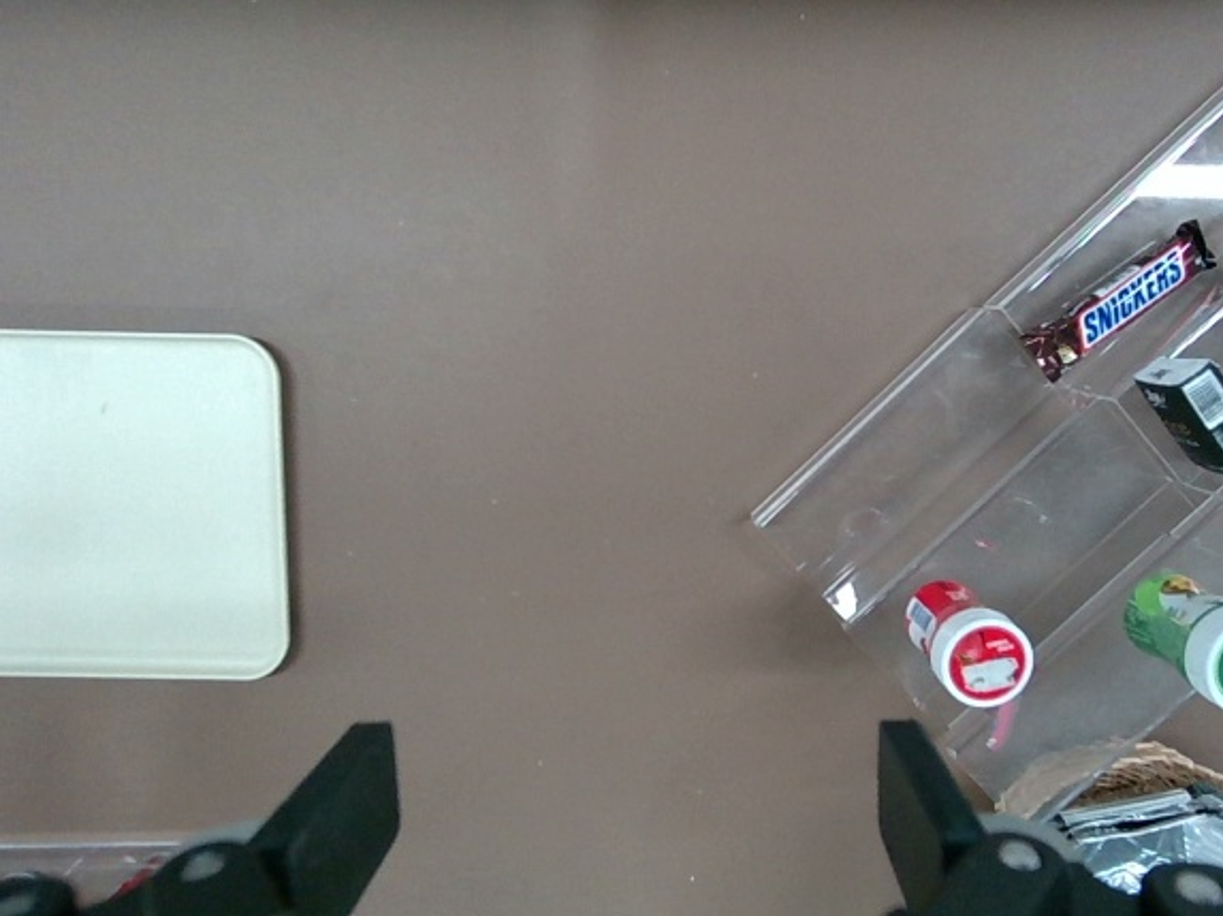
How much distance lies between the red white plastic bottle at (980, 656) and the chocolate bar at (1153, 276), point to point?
about 28.8 cm

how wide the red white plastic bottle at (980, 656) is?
about 4.7 cm

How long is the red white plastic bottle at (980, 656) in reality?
about 7.7 cm

